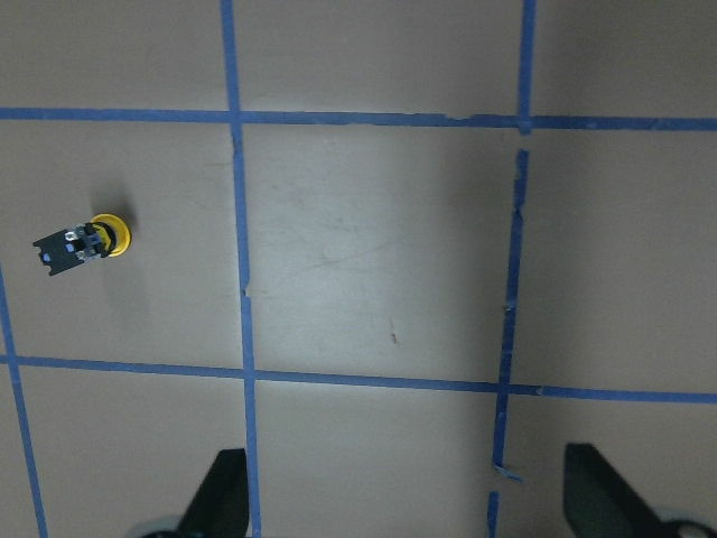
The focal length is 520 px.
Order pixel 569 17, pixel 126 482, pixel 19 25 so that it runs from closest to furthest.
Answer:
pixel 569 17 < pixel 19 25 < pixel 126 482

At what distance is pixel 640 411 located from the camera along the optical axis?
48.4cm

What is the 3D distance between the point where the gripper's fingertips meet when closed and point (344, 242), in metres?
0.31

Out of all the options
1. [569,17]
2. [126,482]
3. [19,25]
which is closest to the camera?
[569,17]

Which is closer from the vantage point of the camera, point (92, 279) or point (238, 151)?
point (238, 151)

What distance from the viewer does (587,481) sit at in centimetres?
12.8

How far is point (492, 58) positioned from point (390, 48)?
0.08 metres

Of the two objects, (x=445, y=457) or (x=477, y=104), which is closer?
(x=477, y=104)

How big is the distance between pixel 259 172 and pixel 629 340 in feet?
1.19

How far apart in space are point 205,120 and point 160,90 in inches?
1.75

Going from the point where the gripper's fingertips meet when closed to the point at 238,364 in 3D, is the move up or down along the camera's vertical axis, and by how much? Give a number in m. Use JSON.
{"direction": "down", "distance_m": 0.033}

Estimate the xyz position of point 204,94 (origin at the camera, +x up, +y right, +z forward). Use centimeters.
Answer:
(14.9, -13.2, 43.7)

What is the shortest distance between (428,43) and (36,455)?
0.56 meters

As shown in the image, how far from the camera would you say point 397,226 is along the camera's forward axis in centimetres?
45.5

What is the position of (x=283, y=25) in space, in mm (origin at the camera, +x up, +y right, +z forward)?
(198, -62, 419)

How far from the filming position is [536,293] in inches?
18.16

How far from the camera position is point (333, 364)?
495mm

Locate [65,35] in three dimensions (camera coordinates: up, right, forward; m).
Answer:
(0.197, -0.248, 0.433)

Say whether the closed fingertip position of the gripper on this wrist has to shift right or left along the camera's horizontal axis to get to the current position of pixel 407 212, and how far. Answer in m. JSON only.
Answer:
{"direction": "right", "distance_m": 0.027}

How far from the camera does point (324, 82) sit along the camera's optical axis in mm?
428

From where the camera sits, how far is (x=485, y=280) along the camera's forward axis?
0.46 m

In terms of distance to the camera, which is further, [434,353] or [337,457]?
[337,457]

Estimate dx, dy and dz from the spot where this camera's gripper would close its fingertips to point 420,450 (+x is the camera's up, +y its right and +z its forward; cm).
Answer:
(-11.9, 4.6, 35.2)

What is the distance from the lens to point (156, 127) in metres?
0.45

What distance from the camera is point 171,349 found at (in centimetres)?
50.3

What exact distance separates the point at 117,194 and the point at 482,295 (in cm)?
34.0

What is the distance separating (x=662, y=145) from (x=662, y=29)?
0.09 m
